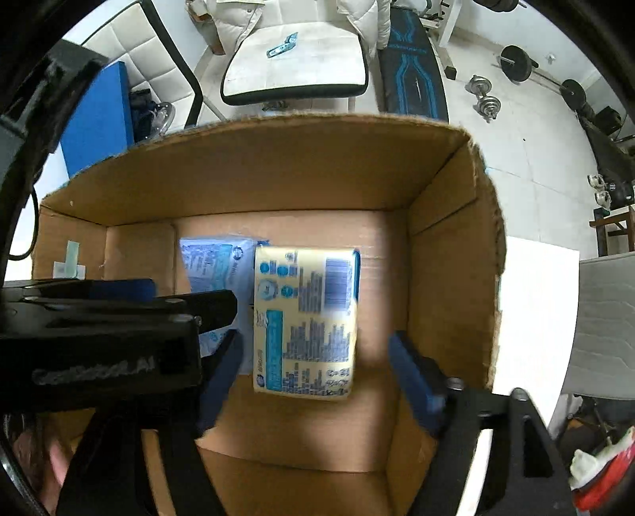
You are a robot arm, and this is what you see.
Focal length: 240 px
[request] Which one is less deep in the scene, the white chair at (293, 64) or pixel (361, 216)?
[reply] Pixel (361, 216).
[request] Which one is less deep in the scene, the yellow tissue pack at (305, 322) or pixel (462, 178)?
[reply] Pixel (462, 178).
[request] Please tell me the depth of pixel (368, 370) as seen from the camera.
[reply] 18.1 centimetres.
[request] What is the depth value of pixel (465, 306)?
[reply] 9.8 centimetres.
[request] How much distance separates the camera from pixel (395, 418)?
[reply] 17.5 centimetres.
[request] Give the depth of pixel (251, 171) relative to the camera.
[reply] 12.8 centimetres.
